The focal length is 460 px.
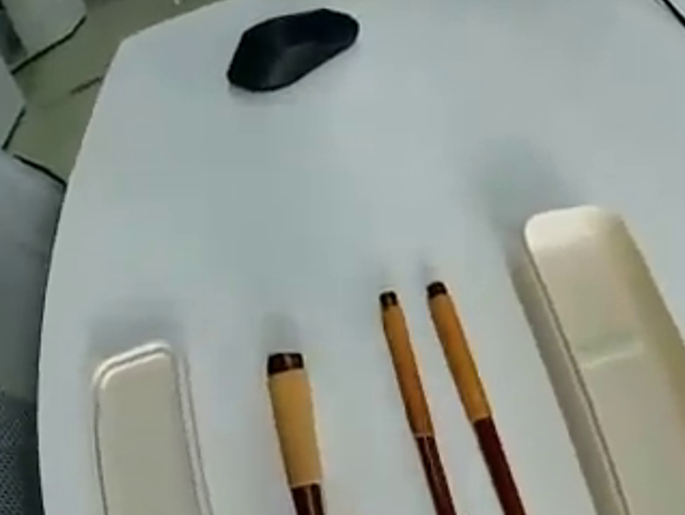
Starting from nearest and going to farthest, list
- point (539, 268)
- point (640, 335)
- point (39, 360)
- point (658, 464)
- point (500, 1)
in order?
point (658, 464) < point (640, 335) < point (539, 268) < point (39, 360) < point (500, 1)

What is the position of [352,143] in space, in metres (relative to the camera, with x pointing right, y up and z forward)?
(0.004, 0.067, 0.263)

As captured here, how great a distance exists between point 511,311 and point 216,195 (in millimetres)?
174

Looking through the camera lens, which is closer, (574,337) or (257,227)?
(574,337)

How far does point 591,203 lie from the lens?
21.5 centimetres

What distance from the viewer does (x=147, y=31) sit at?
0.435 m

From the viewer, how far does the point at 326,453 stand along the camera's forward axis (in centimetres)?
16.8

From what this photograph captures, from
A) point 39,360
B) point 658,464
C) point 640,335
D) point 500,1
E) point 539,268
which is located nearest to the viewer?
point 658,464

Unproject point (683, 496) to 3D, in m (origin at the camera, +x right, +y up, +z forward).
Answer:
(0.132, -0.091, 0.122)

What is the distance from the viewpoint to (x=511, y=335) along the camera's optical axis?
182 mm

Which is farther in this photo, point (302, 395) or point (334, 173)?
point (334, 173)

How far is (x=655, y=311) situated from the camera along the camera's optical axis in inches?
6.22

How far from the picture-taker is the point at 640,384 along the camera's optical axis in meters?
0.154

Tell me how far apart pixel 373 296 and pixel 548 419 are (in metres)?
0.093

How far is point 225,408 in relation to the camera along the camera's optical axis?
0.609 feet

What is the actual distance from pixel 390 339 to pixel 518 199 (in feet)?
0.334

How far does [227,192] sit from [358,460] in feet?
0.541

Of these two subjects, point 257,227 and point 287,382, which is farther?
point 257,227

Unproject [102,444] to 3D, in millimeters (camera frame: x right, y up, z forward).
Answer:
(-120, -82, 184)

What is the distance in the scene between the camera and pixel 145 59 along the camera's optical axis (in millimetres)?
390

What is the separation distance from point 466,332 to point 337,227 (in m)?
0.084

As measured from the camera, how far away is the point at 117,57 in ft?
1.358

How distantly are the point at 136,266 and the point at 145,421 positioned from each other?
9.0 centimetres
